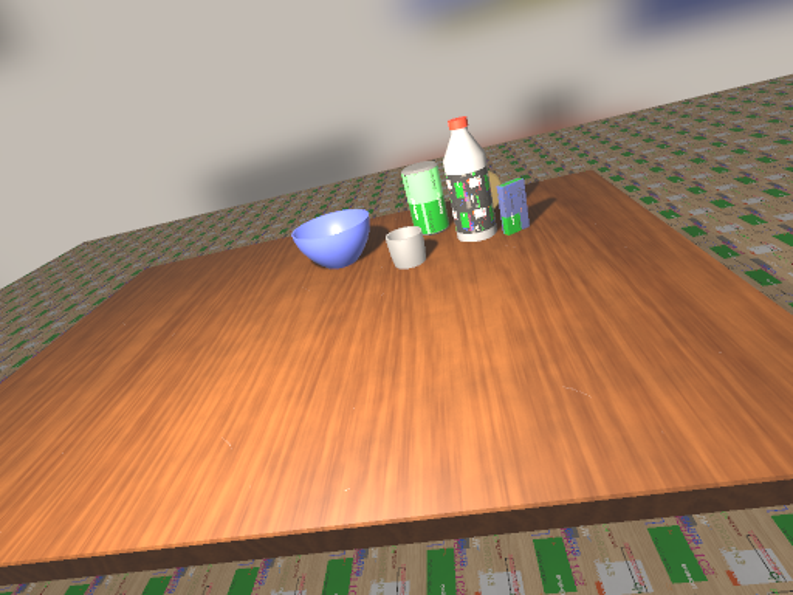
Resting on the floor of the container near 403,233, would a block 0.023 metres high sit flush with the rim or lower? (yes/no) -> yes
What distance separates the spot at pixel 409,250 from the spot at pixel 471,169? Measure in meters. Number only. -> 0.158
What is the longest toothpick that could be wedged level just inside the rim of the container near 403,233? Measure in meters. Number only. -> 0.053
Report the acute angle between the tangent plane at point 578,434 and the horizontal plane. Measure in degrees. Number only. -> 0
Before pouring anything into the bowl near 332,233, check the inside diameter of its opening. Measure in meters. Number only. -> 0.135
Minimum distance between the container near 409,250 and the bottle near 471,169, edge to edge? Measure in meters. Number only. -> 0.069
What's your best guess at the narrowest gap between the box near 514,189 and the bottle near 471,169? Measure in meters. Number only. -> 0.015
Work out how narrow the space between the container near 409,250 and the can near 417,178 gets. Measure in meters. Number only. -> 0.073
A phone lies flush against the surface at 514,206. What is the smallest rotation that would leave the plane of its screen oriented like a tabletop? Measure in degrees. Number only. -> 90
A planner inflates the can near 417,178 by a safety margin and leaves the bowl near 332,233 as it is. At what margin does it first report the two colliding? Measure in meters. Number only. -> 0.079
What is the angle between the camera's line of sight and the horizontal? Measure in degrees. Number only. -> 27
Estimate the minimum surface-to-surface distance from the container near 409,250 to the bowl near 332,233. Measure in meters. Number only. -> 0.047
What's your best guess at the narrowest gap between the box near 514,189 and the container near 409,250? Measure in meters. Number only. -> 0.133
